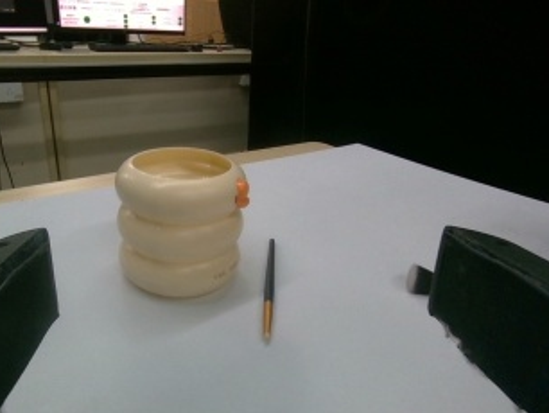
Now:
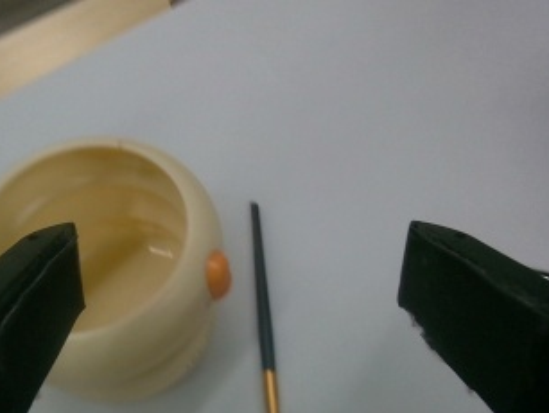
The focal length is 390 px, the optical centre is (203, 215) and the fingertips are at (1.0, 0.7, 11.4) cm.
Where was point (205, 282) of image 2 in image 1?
[233, 193]
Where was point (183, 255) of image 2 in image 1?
[222, 175]
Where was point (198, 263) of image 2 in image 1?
[230, 182]
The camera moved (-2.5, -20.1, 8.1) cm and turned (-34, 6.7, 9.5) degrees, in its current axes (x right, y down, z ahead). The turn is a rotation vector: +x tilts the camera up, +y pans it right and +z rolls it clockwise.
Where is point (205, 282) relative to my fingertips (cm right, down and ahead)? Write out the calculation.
Same point in image 1: (233, 193)
Lens distortion: small
With the camera's turn undone = (233, 193) rotated by (34, -6.7, -9.5) degrees = (160, -82)
Parallax in y = -82 - 282 = -364 px
Pixels from centre = -82 - 215 = -297 px
Depth = (focal length * move down - pixels from centre * move ahead) / parallax = (390 * (-20.1) - (-297) * 8.1) / (-364) = (-7839 - (-2405.7)) / (-364) = -5433.3 / (-364) = 14.9 cm
Right of the camera = (x - centre x) * depth / focal length = (205 - 203) * 14.9 / 390 = 0.1 cm
Down from the camera = (y - centre y) * depth / focal length = (282 - 215) * 14.9 / 390 = 2.6 cm
From the fingertips = (right, down, depth) - fingertips = (0.1, 2.6, 14.9) - (1.0, 0.7, 11.4) = (-0.9, 1.9, 3.5) cm
Is that point where the fingertips would close? no
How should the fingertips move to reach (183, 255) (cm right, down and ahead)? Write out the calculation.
Same point in image 1: (222, 175)
Lens distortion: small
With the camera's turn undone = (222, 175) rotated by (34, -6.7, -9.5) degrees = (141, -109)
Parallax in y = -109 - 255 = -364 px
Pixels from centre = -109 - 215 = -324 px
Depth = (focal length * move down - pixels from centre * move ahead) / parallax = (390 * (-20.1) - (-324) * 8.1) / (-364) = (-7839 - (-2624.4)) / (-364) = -5214.6 / (-364) = 14.3 cm
Right of the camera = (x - centre x) * depth / focal length = (183 - 203) * 14.3 / 390 = -0.7 cm
Down from the camera = (y - centre y) * depth / focal length = (255 - 215) * 14.3 / 390 = 1.5 cm
From the fingertips = (right, down, depth) - fingertips = (-0.7, 1.5, 14.3) - (1.0, 0.7, 11.4) = (-1.7, 0.8, 2.9) cm
Is that point where the fingertips would close? no
